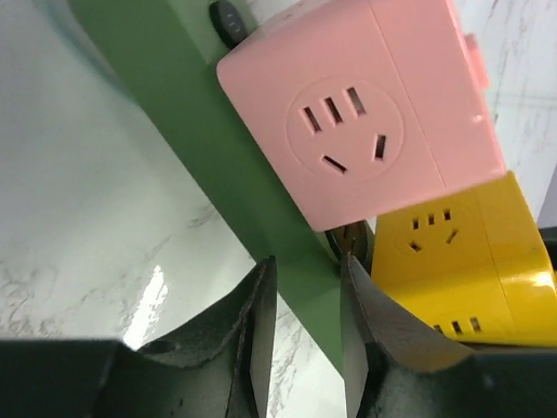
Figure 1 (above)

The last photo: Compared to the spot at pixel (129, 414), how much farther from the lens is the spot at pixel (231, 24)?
About 8.6 centimetres
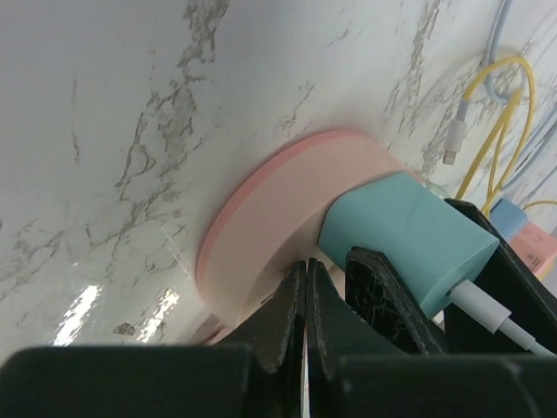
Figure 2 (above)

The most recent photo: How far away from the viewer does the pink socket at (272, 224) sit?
About 14.3 centimetres
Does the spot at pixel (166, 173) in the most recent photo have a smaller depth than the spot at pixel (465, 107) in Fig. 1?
No
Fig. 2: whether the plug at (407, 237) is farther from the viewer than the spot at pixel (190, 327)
No
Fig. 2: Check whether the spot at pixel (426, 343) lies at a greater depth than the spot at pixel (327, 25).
No
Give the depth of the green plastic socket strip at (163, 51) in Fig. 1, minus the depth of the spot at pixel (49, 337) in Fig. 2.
-2.3 centimetres
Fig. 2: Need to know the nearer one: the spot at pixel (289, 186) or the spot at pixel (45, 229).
The spot at pixel (45, 229)
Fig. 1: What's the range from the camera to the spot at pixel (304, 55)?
About 10.0 centimetres
